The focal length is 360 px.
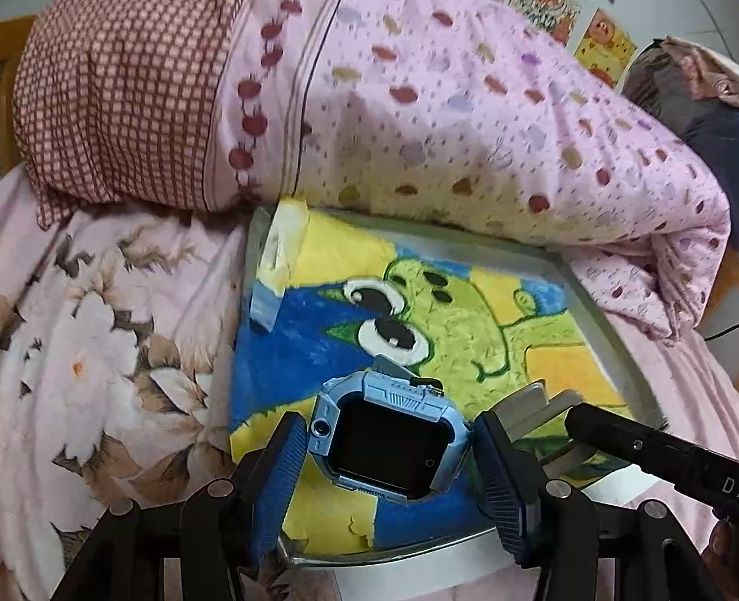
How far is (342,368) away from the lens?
222 millimetres

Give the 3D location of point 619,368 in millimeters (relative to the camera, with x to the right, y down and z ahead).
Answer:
(261, 66, 298)

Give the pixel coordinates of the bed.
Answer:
(39, 344)

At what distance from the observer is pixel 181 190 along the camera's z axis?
0.245m

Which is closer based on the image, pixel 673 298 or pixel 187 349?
pixel 187 349

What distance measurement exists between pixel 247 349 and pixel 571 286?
36.4cm

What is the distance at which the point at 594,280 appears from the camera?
40.2 cm

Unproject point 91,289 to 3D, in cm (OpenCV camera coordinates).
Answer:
(-20.1, -1.3, 19.8)

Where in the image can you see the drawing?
(477, 321)

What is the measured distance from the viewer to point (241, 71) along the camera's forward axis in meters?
0.188

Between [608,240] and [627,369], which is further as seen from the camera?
[608,240]

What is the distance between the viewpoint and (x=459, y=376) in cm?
24.6

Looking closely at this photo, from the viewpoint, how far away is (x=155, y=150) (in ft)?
0.678

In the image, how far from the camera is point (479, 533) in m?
0.135

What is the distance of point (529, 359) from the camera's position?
0.284 meters

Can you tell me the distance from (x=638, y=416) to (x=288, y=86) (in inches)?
16.19

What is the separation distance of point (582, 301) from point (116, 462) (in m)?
0.440

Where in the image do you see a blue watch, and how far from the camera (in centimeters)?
[391,442], 10.8 centimeters

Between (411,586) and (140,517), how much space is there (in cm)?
14.1

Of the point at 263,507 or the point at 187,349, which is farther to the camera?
the point at 187,349
